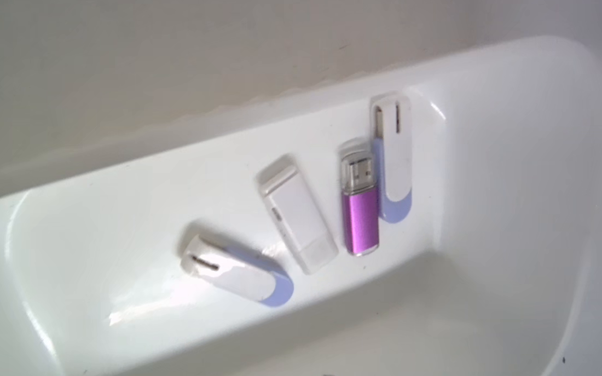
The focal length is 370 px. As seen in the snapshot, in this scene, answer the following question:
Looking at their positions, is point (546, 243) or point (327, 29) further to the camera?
point (546, 243)

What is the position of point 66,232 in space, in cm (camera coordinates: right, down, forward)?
(-9.9, 1.8, 13.8)

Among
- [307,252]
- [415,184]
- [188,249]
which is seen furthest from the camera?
[415,184]

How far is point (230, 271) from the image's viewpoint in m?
0.18

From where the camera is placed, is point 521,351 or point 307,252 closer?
point 307,252

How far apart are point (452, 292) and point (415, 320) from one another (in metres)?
0.03

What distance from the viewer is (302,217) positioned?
188 mm

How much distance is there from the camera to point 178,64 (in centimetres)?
14.2

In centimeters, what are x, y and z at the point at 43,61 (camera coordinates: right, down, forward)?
(-9.5, -4.4, 11.9)

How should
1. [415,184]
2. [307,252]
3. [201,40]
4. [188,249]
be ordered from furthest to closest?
[415,184] > [307,252] > [188,249] > [201,40]

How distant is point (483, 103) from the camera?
0.725 feet

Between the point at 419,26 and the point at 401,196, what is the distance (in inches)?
3.06

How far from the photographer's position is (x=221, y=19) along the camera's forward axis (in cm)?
14.6

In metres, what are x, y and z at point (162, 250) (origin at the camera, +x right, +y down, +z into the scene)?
(-0.065, 0.028, 0.162)

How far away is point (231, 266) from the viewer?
180 millimetres

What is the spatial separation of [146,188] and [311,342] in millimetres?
133

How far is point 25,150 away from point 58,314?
0.236ft

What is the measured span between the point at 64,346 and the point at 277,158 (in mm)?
131

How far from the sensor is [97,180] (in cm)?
13.8

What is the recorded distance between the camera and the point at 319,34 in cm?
16.7

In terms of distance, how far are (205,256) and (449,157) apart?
0.14 metres

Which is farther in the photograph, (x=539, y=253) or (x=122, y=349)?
(x=539, y=253)

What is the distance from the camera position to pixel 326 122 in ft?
0.59
